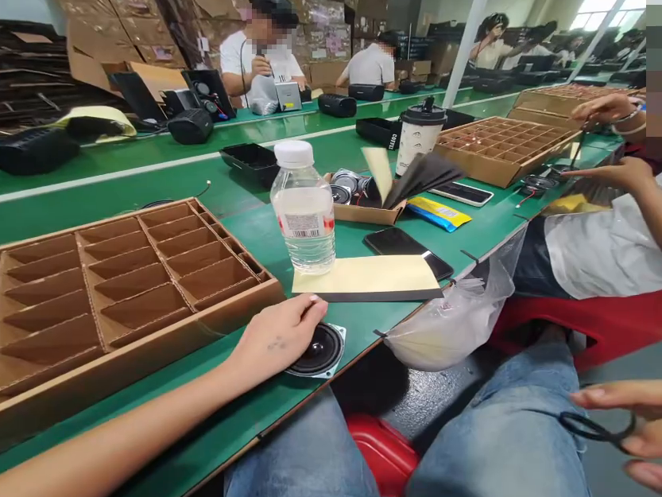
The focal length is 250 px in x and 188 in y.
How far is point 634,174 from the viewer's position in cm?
43.0

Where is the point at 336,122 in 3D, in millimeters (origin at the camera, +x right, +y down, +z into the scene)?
(32, -883, 1300)

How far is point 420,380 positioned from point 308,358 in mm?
832

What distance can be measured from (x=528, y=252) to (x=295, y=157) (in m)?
0.70

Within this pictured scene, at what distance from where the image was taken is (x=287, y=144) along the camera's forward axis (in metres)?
0.21

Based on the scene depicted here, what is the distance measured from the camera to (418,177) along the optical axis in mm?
407

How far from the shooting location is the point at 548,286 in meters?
0.60

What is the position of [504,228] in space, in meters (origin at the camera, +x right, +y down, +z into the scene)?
(0.329, -0.051, 0.442)

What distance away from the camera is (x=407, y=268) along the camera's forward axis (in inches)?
13.77

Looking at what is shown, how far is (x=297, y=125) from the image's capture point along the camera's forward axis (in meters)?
1.37

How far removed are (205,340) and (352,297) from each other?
186mm

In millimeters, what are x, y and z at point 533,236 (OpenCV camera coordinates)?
(553, -42, 635)

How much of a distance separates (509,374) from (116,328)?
85.5 cm

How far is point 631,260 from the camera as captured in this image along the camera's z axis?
1.602 feet

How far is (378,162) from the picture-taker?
1.392ft

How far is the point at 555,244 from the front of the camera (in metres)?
0.58
